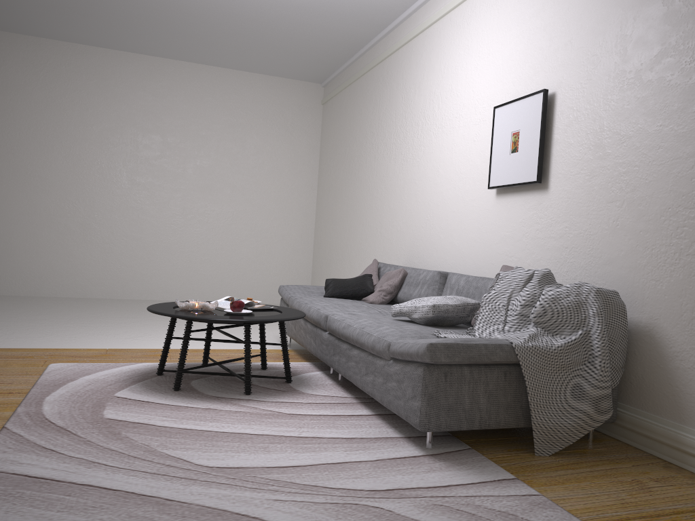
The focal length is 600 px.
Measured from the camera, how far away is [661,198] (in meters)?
2.87

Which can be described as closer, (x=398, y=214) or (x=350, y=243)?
(x=398, y=214)

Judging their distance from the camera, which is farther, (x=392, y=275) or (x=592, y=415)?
(x=392, y=275)

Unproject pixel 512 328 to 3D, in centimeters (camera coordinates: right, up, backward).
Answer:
(70, -33, -298)

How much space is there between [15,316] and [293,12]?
4.04 meters

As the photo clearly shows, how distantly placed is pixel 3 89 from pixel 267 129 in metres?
3.24

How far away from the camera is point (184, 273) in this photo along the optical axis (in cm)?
816

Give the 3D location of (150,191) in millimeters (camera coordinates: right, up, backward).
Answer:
(-2929, 921, -7959)

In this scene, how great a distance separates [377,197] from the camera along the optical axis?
6421mm

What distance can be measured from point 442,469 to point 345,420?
709mm

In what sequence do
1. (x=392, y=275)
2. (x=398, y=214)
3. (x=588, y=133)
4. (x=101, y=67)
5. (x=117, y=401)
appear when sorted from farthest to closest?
(x=101, y=67) → (x=398, y=214) → (x=392, y=275) → (x=588, y=133) → (x=117, y=401)

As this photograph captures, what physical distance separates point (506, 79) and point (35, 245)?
6.22 meters

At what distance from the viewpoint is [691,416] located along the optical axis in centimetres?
264

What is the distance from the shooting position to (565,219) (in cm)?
352

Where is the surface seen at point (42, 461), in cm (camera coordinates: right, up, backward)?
(-121, -74, -221)

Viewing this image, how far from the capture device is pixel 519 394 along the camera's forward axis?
8.97ft

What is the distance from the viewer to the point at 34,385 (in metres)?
3.26

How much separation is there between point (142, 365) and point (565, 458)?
2.66 meters

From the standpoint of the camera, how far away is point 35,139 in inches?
294

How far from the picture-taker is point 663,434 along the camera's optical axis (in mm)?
2735

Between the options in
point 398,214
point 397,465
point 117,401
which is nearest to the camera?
point 397,465

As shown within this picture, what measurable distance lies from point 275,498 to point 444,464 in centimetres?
77

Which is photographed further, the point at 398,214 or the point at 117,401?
the point at 398,214
